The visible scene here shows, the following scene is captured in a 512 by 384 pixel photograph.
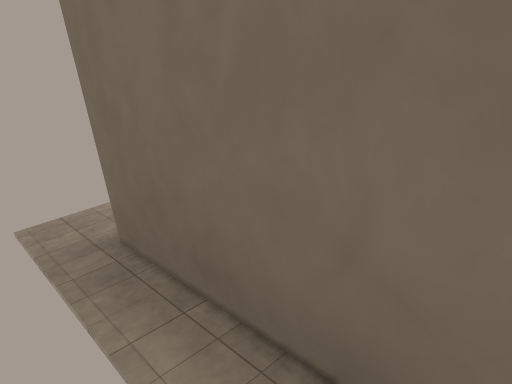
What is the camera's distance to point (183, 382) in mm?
1523

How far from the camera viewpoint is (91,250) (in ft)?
9.32

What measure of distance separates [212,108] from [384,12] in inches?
30.90

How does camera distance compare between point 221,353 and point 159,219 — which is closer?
point 221,353

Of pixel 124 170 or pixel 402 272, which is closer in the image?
pixel 402 272

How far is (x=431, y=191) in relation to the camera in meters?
0.92

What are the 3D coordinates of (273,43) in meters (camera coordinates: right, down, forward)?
(0.054, -0.457, 1.157)

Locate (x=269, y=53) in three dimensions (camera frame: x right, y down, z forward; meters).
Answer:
(0.042, -0.435, 1.182)

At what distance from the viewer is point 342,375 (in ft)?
4.54

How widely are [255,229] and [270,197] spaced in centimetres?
19.4

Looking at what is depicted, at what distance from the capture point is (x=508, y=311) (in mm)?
866

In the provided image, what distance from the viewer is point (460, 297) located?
944 mm

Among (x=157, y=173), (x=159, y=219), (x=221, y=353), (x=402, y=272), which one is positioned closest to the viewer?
(x=402, y=272)

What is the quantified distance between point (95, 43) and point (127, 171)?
0.77m

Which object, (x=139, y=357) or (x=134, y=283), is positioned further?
(x=134, y=283)

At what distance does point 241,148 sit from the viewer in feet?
4.70

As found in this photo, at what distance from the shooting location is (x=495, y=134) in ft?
2.56

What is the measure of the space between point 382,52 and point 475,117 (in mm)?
264

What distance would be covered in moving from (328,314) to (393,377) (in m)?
0.28

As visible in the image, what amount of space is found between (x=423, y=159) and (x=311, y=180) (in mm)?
377

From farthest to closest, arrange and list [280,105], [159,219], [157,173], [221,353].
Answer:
[159,219], [157,173], [221,353], [280,105]

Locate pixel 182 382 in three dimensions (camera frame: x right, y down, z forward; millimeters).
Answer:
(-298, 772, 1523)

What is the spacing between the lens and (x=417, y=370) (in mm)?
1115
